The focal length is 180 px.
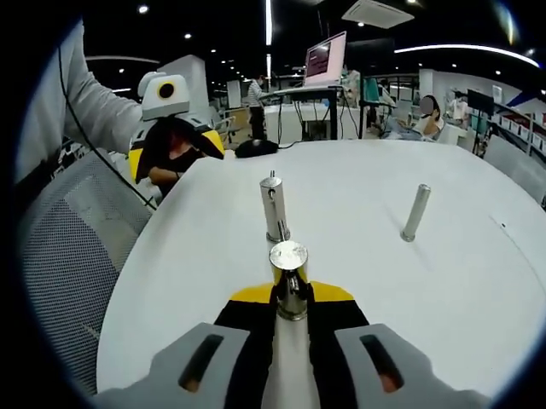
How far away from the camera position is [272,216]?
16.5 centimetres

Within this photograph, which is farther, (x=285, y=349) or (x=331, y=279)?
(x=331, y=279)

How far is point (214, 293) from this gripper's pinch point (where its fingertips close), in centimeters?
6.5

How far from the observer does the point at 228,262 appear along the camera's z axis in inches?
6.41

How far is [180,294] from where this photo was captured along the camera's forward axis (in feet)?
0.424

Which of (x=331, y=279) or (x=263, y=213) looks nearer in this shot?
(x=331, y=279)

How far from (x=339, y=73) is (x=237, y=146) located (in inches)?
120.97

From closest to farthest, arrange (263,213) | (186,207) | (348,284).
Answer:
(348,284)
(263,213)
(186,207)

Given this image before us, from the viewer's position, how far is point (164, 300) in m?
0.121

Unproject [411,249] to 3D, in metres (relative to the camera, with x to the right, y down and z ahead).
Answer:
(0.132, 0.045, 0.150)

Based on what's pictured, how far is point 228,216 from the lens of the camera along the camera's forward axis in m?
0.227

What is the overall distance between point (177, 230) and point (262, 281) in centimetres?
14.3

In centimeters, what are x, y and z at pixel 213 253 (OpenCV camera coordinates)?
(-7.3, 5.0, 17.3)

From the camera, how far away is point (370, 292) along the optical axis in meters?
0.121

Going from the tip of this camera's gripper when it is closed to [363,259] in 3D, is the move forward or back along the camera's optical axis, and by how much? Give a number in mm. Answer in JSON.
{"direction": "forward", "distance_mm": 26}

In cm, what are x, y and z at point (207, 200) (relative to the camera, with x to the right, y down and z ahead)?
(-12.0, -0.8, 26.6)

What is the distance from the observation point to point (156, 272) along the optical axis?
0.149m

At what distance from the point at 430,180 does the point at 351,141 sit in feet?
0.949

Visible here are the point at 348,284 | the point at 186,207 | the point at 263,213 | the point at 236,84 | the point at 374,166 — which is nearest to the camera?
the point at 348,284

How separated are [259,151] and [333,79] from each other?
1.353 ft

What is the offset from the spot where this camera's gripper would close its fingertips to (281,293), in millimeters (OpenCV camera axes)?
(-6, -9, -27)

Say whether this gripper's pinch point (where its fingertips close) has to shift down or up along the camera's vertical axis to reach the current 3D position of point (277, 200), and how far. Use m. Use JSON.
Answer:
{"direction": "up", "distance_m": 0.066}

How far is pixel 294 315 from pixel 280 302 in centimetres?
1.7

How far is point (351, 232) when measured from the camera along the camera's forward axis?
18.4 centimetres

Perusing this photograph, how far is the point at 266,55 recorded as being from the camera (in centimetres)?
400.1

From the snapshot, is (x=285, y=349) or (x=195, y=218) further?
(x=195, y=218)

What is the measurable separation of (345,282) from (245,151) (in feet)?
1.232
